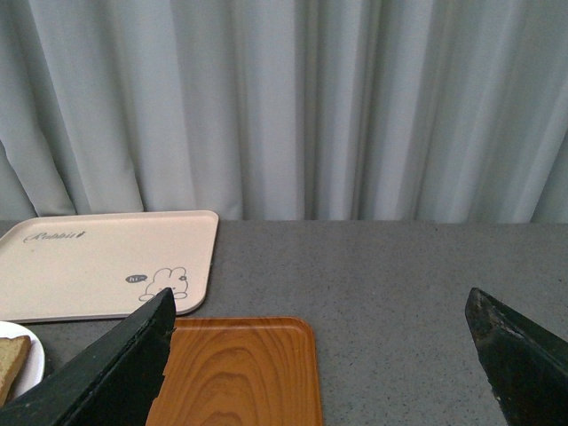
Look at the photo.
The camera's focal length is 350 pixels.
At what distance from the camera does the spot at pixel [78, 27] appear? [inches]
19.9 inches
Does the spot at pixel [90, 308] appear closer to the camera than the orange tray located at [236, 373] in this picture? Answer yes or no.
No
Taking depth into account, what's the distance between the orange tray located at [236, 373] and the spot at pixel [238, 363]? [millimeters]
12 millimeters
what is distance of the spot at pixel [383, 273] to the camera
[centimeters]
54.9 centimeters
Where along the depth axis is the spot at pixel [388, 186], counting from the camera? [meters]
0.672 meters
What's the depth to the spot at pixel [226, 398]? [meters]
0.367 meters
